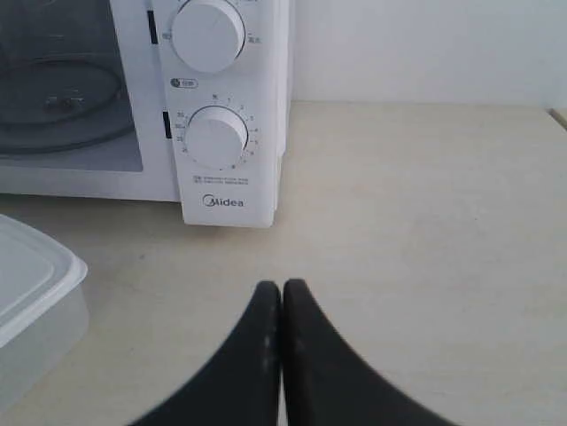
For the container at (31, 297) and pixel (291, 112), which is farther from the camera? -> pixel (291, 112)
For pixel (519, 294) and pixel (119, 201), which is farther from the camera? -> pixel (119, 201)
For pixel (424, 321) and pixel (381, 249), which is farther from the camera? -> pixel (381, 249)
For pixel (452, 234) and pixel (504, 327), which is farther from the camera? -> pixel (452, 234)
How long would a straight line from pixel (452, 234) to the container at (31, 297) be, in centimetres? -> 35.4
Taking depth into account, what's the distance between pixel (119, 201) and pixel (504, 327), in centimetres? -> 37.2
